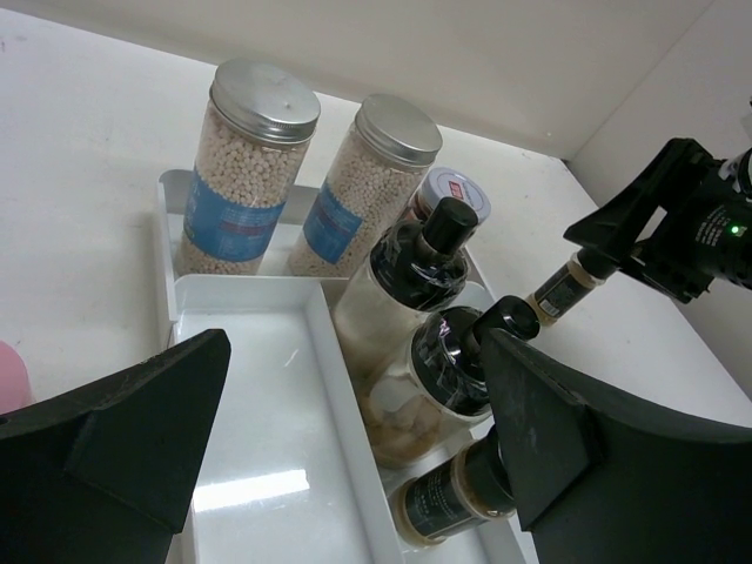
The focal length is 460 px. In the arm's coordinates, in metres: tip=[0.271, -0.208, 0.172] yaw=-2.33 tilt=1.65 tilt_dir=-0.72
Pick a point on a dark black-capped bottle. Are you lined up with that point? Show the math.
Dark black-capped bottle: at (414, 273)
Going straight down, the gripper lands at: (235, 501)
Offset right in the picture: about 0.054 m
Offset up in the picture: about 0.097 m
Picture right, in the arm's axes = (cos(yaw), sin(yaw)) = (cos(-2.33), sin(-2.33)) = (-0.688, -0.725)
Picture up, in the arm's axes = (-sin(yaw), cos(yaw)) = (0.725, -0.688)
Move = offset right * picture right + offset up * picture up = 0.054 * (-0.688, -0.725) + 0.097 * (0.725, -0.688) = (0.033, -0.106) m
Target = tip + move = (0.271, -0.208) + (0.033, -0.106) = (0.304, -0.314) m
Length of the move = sqrt(0.033^2 + (-0.106)^2) = 0.111 m
Lined up (within 0.02 m)? 0.111 >= 0.02, so no
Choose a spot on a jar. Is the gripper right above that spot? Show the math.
Jar: at (262, 112)
Going straight down, the gripper lands at: (235, 501)
Offset right in the picture: about -0.052 m (measured parallel to the ground, though from here the point appears right of the landing spot)
Offset up in the picture: about 0.132 m
Picture right, in the arm's axes = (cos(yaw), sin(yaw)) = (cos(-2.33), sin(-2.33)) = (-0.688, -0.725)
Picture up, in the arm's axes = (-sin(yaw), cos(yaw)) = (0.725, -0.688)
Move = offset right * picture right + offset up * picture up = -0.052 * (-0.688, -0.725) + 0.132 * (0.725, -0.688) = (0.131, -0.053) m
Target = tip + move = (0.271, -0.208) + (0.131, -0.053) = (0.402, -0.261) m
Length of the move = sqrt(0.131^2 + (-0.053)^2) = 0.141 m
Lined up (within 0.02 m)? 0.141 >= 0.02, so no
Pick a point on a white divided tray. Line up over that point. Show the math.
White divided tray: at (290, 490)
Going straight down, the gripper lands at: (235, 501)
Offset right in the picture: about 0.031 m
Offset up in the picture: about 0.011 m
Picture right, in the arm's axes = (cos(yaw), sin(yaw)) = (cos(-2.33), sin(-2.33)) = (-0.688, -0.725)
Picture up, in the arm's axes = (-sin(yaw), cos(yaw)) = (0.725, -0.688)
Move = offset right * picture right + offset up * picture up = 0.031 * (-0.688, -0.725) + 0.011 * (0.725, -0.688) = (-0.013, -0.030) m
Target = tip + move = (0.271, -0.208) + (-0.013, -0.030) = (0.258, -0.238) m
Length of the move = sqrt((-0.013)^2 + (-0.030)^2) = 0.033 m
Lined up before the move (within 0.02 m)? 0.033 >= 0.02, so no
